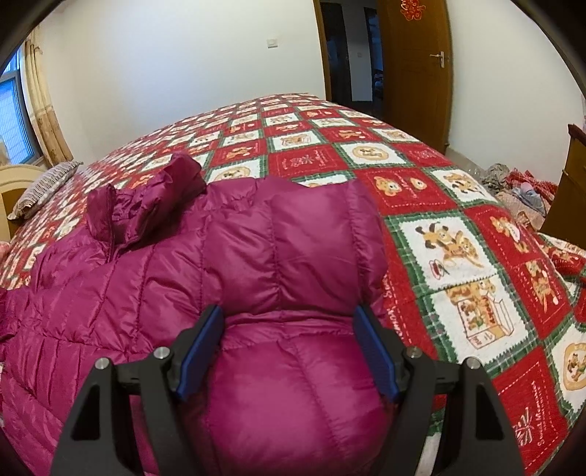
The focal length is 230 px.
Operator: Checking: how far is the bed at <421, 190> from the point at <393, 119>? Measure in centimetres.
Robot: 251.4 cm
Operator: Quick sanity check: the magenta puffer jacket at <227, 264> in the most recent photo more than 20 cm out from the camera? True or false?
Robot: False
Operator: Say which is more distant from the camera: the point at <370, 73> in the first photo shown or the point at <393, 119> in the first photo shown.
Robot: The point at <370, 73> in the first photo shown
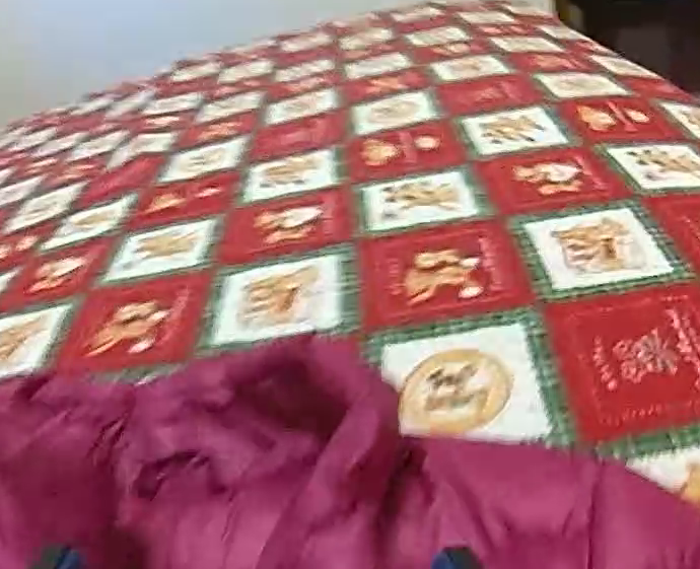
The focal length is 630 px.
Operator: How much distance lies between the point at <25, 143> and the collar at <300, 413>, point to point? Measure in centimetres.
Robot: 107.5 cm
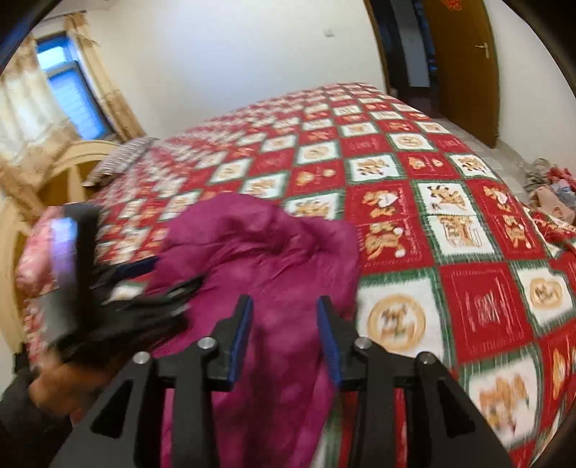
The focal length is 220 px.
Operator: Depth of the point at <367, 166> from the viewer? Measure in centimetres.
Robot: 32.0 cm
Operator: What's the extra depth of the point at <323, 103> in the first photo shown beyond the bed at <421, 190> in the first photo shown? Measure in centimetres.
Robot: 42.3 cm
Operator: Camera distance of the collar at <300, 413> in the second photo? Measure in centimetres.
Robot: 22.7 cm
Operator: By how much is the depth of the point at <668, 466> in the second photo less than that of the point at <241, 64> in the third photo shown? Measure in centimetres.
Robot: 129.4 cm
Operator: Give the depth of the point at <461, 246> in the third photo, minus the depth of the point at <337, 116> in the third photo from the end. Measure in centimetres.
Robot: -27.8 cm
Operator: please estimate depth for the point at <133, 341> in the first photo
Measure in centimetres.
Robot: 10.3 cm
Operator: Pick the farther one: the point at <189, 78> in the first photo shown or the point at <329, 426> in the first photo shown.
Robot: The point at <189, 78> in the first photo shown
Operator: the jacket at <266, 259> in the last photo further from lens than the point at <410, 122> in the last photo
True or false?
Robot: False
